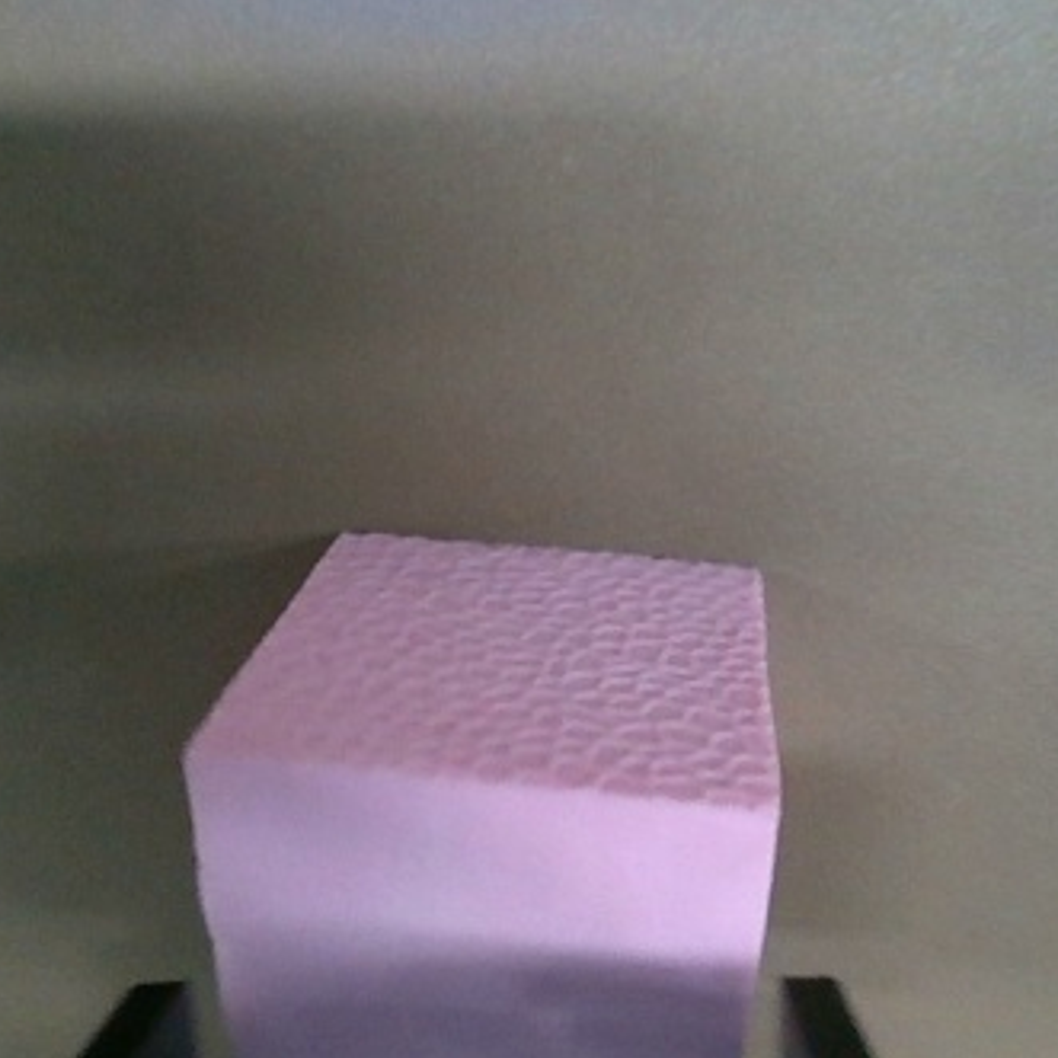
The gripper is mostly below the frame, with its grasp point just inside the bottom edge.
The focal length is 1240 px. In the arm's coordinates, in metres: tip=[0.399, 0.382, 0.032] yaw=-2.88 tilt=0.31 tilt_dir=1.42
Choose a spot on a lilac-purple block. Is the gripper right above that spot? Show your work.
Lilac-purple block: at (490, 867)
Spot straight below the gripper: (488, 1014)
Gap right in the image ≈ 0.007 m
Gap up in the image ≈ 0.045 m
Image right, in the arm's axes = (cos(yaw), sin(yaw)) = (cos(-2.88), sin(-2.88)) = (-0.966, -0.259)
Image up, in the arm's axes = (-sin(yaw), cos(yaw)) = (0.259, -0.966)
Move = gap right × image right + gap up × image up = 0.007 × (-0.966, -0.259) + 0.045 × (0.259, -0.966) = (0.005, -0.045) m
Target = tip + move = (0.399, 0.382) + (0.005, -0.045) = (0.404, 0.337) m
Length of the move = √(0.005² + (-0.045)²) = 0.045 m
Lined up (within 0.02 m)? 0.045 ≥ 0.02, so no
